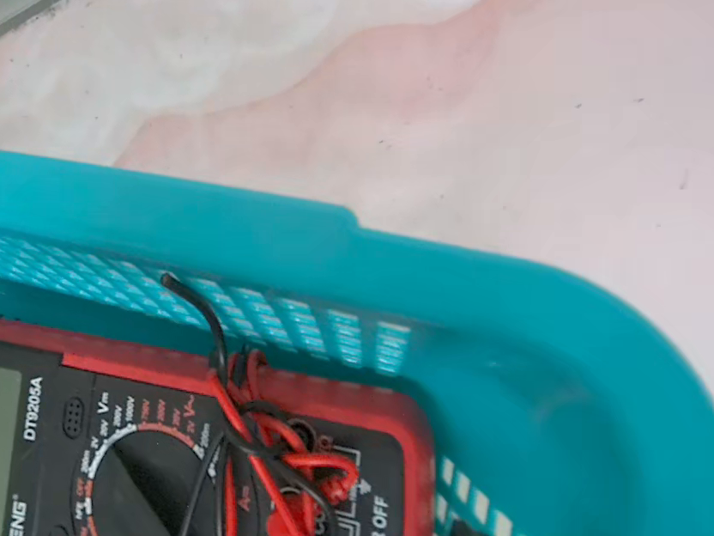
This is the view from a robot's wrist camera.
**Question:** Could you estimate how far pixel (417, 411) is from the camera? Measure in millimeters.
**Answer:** 184

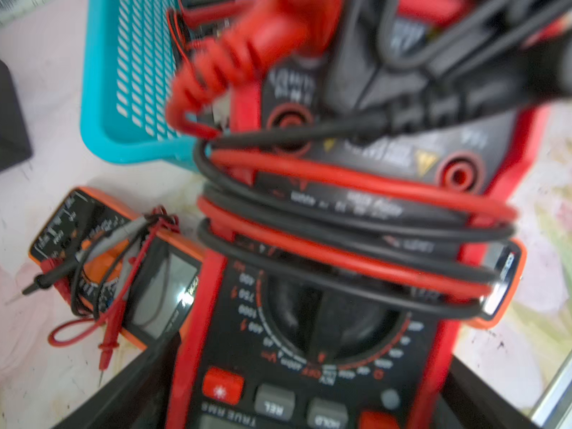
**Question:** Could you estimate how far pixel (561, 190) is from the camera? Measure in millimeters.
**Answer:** 250

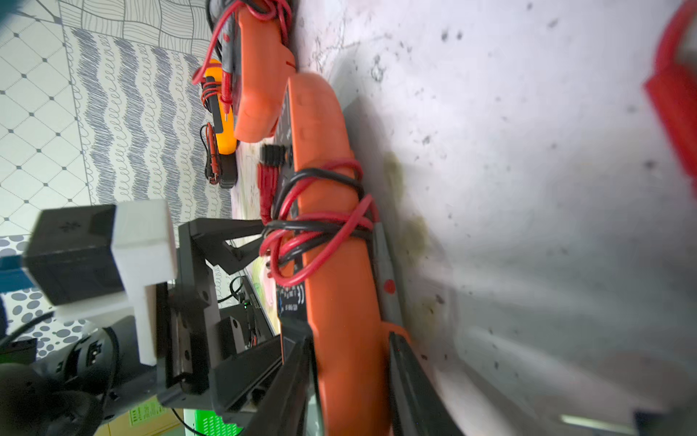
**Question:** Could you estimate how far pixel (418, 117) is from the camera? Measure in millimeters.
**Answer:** 99

